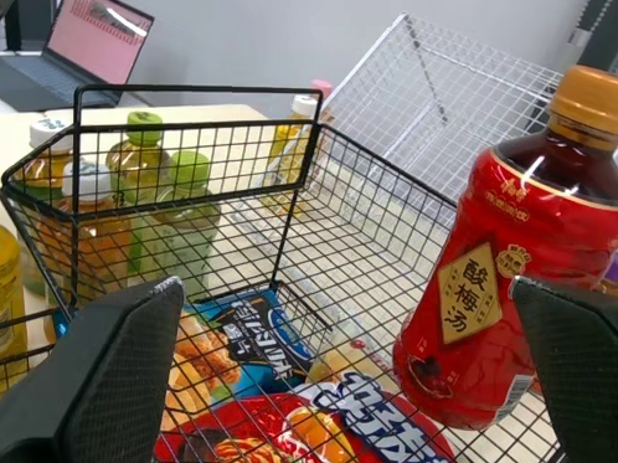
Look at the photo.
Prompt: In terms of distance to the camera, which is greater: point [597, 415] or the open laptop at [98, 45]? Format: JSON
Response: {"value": "open laptop at [98, 45]"}

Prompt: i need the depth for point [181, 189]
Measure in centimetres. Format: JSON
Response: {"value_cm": 38.3}

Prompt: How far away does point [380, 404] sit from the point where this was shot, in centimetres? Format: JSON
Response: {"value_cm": 31.9}

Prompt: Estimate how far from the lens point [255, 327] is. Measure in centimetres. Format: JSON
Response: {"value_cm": 37.8}

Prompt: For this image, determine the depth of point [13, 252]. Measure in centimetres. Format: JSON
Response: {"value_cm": 31.1}

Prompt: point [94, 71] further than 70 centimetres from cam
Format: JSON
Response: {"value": true}

